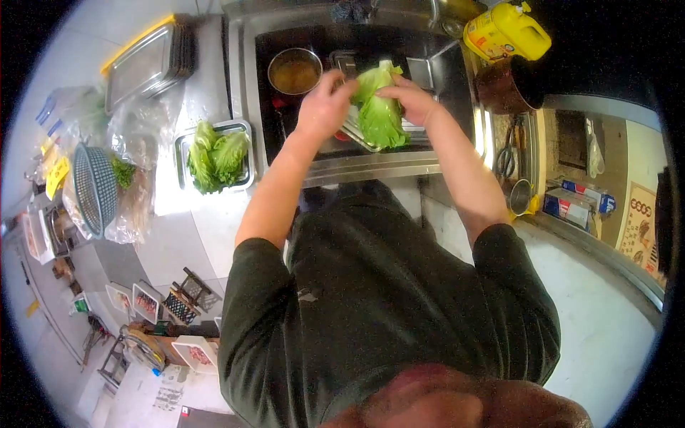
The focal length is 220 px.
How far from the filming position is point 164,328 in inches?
54.09

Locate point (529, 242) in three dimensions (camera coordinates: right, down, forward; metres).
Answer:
(0.674, 0.070, 0.536)

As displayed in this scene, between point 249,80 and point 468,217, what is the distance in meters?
0.593

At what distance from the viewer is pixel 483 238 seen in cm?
29.5

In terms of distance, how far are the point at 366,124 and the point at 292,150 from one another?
144 millimetres

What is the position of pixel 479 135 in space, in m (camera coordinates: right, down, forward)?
(0.475, -0.285, 0.566)

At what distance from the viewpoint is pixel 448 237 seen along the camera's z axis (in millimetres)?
1169

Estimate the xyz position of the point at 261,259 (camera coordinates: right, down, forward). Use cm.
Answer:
(-9.9, 5.0, 28.1)

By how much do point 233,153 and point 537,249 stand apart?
38.84 inches

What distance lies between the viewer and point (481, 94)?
1.707 ft

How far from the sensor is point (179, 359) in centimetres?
124.5

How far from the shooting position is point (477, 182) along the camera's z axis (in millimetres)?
311

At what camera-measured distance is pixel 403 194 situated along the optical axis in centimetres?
145.2

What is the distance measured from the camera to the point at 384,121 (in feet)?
1.173

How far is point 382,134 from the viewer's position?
36.9cm
